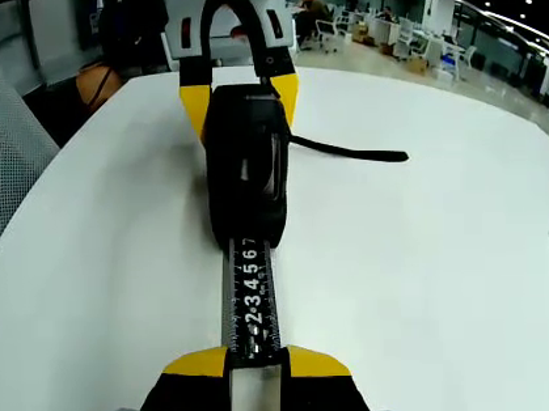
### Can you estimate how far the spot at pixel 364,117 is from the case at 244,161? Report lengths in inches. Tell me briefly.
The Euclidean distance from the case at 244,161 to the spot at pixel 364,117 measures 11 in.

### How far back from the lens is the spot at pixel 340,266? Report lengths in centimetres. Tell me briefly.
The spot at pixel 340,266 sits 18 cm from the camera.

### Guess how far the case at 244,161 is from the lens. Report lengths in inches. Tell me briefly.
The depth of the case at 244,161 is 6 in.

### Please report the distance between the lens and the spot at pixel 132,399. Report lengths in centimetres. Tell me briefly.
The distance between the lens and the spot at pixel 132,399 is 10 cm.

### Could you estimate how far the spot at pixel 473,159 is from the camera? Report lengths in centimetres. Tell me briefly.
The distance from the camera to the spot at pixel 473,159 is 31 cm.

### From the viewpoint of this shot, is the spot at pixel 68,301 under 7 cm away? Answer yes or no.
No.

